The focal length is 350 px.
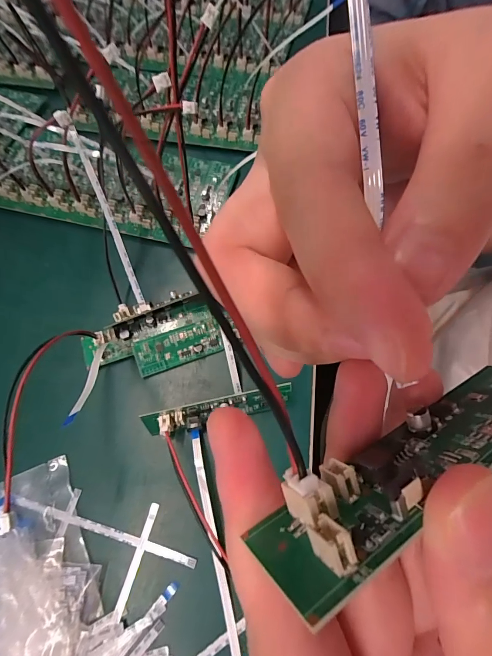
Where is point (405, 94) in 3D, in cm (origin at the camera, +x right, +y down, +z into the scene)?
(3.7, -5.4, 8.0)

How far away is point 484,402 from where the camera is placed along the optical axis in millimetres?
82

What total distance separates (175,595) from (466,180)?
20.3 cm

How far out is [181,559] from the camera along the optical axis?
176 mm

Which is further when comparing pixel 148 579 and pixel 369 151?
pixel 148 579

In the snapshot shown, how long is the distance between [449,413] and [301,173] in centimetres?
6.4

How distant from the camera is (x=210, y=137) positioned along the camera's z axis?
29.0cm

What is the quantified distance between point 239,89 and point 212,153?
3.02 inches

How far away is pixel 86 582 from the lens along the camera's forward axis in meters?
0.17

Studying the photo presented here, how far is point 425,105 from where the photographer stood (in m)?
0.08

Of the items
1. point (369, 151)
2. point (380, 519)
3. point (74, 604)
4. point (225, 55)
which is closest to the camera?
point (380, 519)

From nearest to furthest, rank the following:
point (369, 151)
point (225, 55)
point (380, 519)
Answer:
point (380, 519) < point (369, 151) < point (225, 55)

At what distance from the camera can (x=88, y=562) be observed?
17.2 centimetres

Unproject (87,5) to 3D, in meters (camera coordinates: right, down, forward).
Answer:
(-0.144, -0.292, 0.314)

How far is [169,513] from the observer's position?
0.18 m

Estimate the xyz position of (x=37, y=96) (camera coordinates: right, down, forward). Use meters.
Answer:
(-0.187, -0.208, 0.311)

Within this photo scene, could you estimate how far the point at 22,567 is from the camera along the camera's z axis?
164 millimetres

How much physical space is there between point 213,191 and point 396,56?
20.1 cm

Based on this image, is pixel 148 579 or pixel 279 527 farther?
pixel 148 579

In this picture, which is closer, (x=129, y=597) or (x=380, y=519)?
(x=380, y=519)

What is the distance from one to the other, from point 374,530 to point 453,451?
0.03 m

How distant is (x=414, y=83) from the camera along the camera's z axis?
80 millimetres

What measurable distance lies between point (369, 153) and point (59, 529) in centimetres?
21.5
